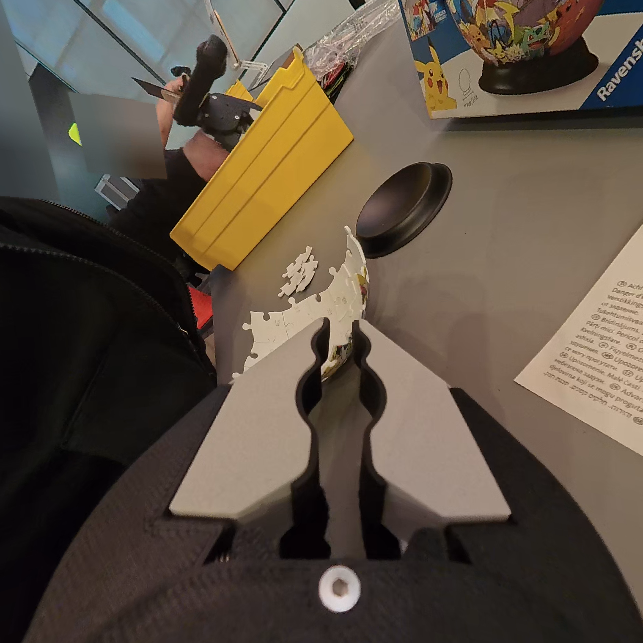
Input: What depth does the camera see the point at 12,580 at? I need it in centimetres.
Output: 18.3
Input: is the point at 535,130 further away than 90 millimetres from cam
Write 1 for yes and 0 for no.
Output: 1
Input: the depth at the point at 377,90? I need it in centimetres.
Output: 50.6
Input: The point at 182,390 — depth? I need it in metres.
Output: 0.300
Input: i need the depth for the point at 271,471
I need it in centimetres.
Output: 6.9
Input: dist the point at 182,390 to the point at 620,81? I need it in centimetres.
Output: 33.8
